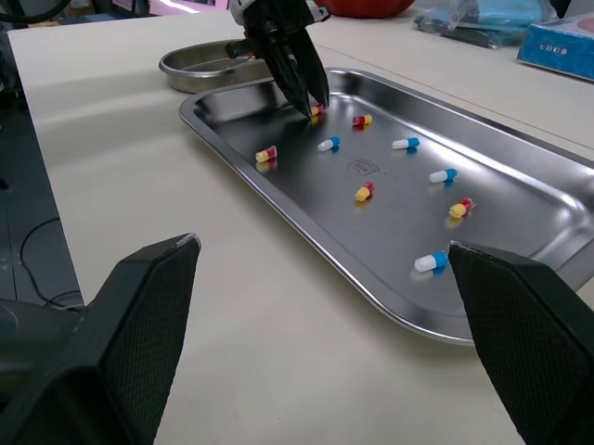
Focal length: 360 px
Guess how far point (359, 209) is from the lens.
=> 24.6 centimetres
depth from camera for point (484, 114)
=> 37.9 centimetres
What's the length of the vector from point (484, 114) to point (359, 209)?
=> 23.0 centimetres
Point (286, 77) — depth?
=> 33.6 centimetres
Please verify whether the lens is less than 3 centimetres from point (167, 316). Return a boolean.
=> false
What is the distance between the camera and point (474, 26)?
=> 60.3 centimetres
